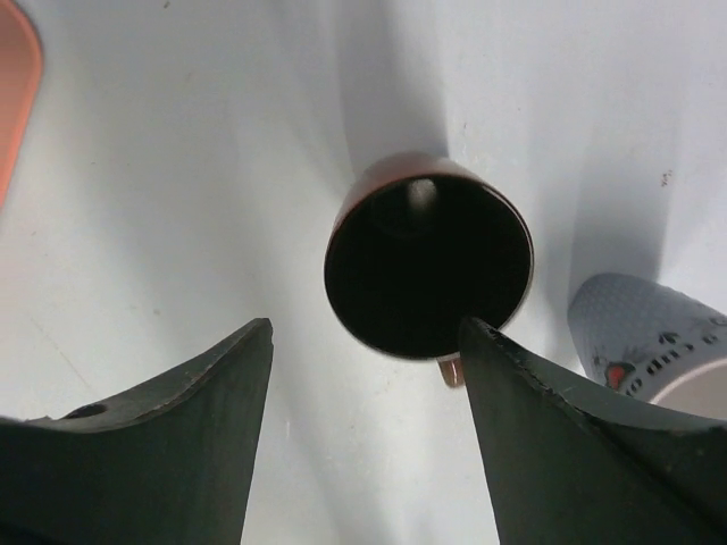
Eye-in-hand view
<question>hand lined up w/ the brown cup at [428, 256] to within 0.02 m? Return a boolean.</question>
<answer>false</answer>
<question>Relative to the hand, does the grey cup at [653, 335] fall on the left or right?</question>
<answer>To reach the grey cup at [653, 335], the hand has to go right.</answer>
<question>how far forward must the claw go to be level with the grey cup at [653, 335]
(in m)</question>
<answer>Depth-wise, along the approach, the grey cup at [653, 335] lies in front of the fingers by 0.011 m.</answer>
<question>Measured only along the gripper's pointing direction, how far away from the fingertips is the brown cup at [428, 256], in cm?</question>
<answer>The axial distance from the jaws to the brown cup at [428, 256] is 5.8 cm.</answer>
